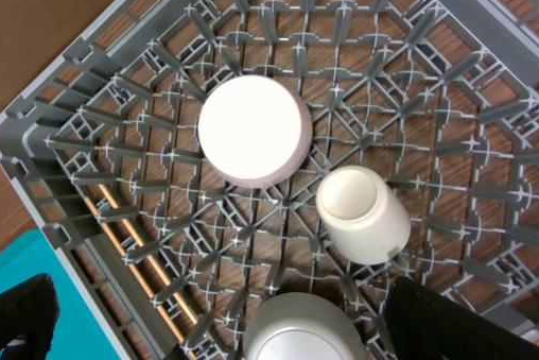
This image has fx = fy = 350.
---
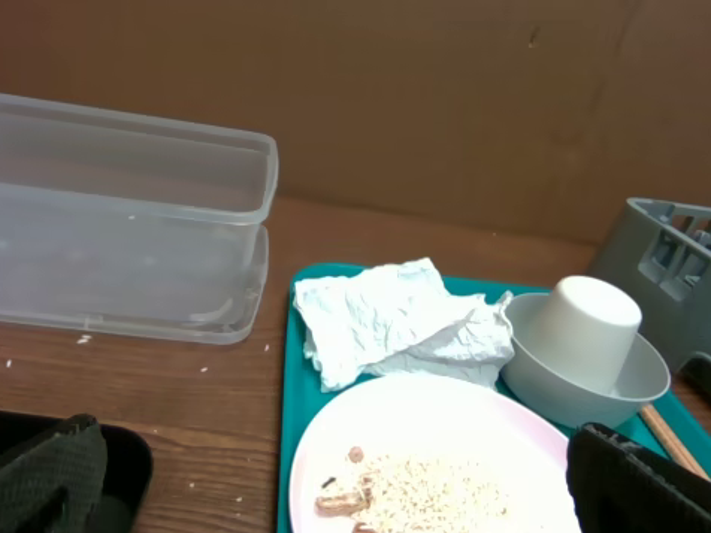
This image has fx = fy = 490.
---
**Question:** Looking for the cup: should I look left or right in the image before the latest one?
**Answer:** Right

